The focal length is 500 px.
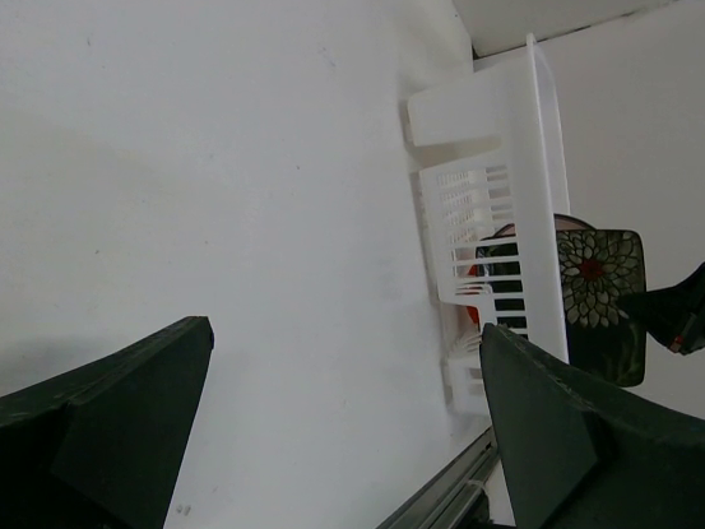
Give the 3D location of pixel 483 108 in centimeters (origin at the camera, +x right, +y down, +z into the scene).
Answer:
(12.8, -15.2, 48.8)

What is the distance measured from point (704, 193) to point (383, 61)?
1.948 feet

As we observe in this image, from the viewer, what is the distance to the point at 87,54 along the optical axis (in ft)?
0.687

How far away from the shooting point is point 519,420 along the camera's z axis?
0.361ft

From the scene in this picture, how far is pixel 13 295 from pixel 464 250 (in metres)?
0.450

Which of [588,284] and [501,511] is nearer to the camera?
[588,284]

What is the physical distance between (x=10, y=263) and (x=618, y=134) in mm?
913

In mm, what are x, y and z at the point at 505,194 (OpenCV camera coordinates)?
(151, -69, 494)

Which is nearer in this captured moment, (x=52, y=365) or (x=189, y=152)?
(x=52, y=365)

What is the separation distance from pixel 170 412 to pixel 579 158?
0.903 meters

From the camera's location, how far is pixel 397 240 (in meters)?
0.501

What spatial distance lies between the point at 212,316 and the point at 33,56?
0.135 meters

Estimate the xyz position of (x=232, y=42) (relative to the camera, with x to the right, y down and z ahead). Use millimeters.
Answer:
(-70, -130, 297)

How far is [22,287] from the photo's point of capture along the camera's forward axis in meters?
0.176

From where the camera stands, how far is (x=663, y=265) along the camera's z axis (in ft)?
2.608

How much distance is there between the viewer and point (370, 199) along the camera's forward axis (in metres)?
0.453

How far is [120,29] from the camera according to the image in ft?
0.741

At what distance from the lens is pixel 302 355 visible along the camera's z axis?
331mm

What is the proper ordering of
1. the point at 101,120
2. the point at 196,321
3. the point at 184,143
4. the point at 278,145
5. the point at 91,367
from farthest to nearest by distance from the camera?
the point at 278,145 → the point at 184,143 → the point at 101,120 → the point at 196,321 → the point at 91,367

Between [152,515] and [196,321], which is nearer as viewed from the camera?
[152,515]

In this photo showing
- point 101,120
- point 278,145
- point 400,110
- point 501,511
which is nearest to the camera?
point 101,120

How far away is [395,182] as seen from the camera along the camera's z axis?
0.512 meters

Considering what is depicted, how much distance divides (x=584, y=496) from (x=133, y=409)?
3.40 inches
